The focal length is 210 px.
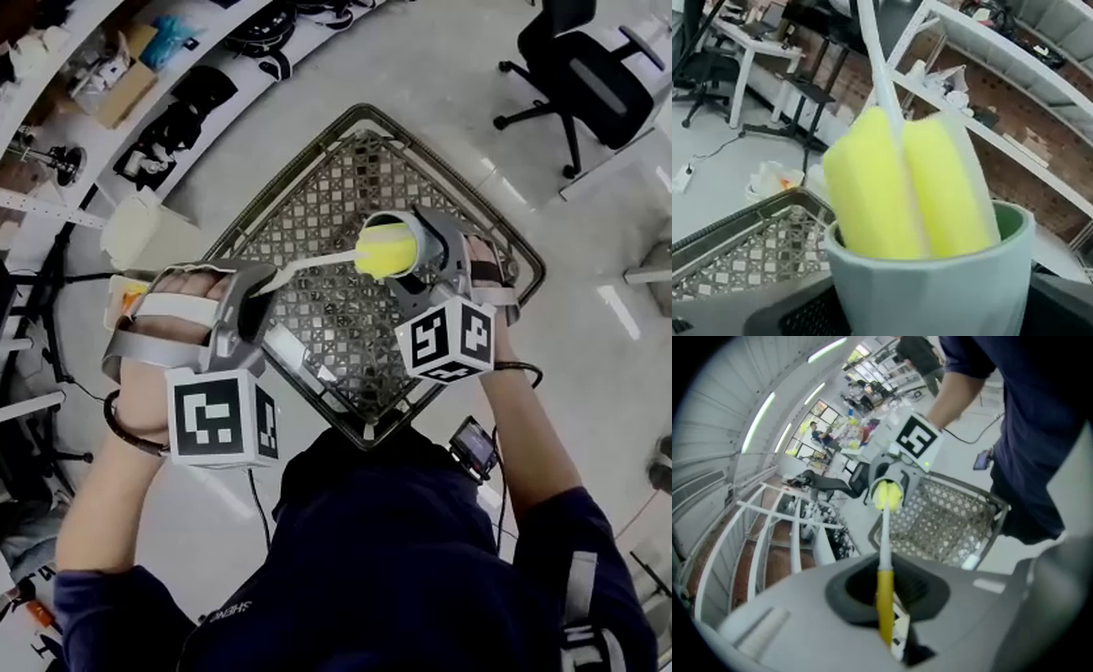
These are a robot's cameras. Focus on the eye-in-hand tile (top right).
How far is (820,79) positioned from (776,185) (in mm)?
1194

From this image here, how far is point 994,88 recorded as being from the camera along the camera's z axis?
4.551 ft

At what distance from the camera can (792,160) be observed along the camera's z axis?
1.773 metres

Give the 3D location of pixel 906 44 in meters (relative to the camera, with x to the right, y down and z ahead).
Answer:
(0.096, -0.632, 0.979)

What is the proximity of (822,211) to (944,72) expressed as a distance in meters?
1.045

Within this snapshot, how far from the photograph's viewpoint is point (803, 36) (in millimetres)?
1886

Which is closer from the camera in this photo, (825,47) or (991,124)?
(991,124)

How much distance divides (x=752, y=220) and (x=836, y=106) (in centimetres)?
168.9

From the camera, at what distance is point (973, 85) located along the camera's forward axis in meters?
1.449

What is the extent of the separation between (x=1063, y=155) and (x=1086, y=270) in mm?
958

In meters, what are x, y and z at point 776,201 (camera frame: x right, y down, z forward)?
(-0.268, 0.083, 0.518)

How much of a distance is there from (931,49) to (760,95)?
1.990m

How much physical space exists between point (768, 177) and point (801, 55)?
1228 millimetres

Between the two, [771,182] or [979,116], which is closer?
[979,116]

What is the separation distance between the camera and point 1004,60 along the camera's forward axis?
1005mm

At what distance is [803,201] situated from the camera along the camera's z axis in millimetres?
590

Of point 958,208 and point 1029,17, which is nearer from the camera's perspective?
point 958,208

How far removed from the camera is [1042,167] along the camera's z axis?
2.803 feet

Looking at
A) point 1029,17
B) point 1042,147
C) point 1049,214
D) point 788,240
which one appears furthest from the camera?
point 1049,214

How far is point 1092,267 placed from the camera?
1.014 metres

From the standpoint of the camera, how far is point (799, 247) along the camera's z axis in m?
0.458

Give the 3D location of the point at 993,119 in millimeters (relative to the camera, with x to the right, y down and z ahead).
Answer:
(643, -298, 1101)

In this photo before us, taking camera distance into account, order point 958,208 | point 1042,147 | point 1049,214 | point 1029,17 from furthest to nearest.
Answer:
point 1049,214, point 1029,17, point 1042,147, point 958,208
